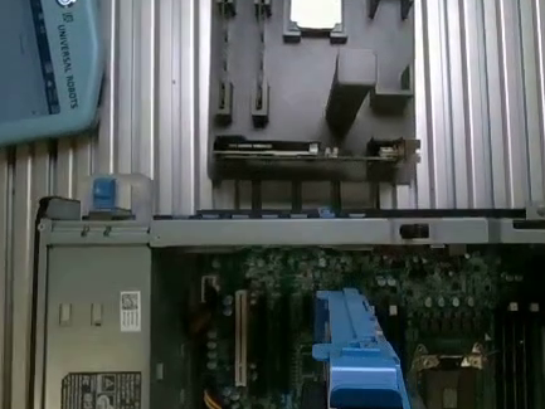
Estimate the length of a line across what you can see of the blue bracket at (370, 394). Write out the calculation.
Real size ≈ 1.7 cm
Opposite edges: (329, 401), (405, 390)
Size in the image = √((405 - 329)² + (401 - 390)²) = 77 px
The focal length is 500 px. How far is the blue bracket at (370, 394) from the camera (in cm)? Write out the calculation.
Distance from the camera = focal length × real size / size in the image = 500 × 1.7 / 77 = 11.0 cm
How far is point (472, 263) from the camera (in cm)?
47.9
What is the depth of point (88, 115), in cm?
45.7
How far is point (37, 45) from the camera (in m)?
0.460
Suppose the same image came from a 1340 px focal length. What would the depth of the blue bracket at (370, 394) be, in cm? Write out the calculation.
Distance from the camera = focal length × real size / size in the image = 1340 × 1.7 / 77 = 29.6 cm
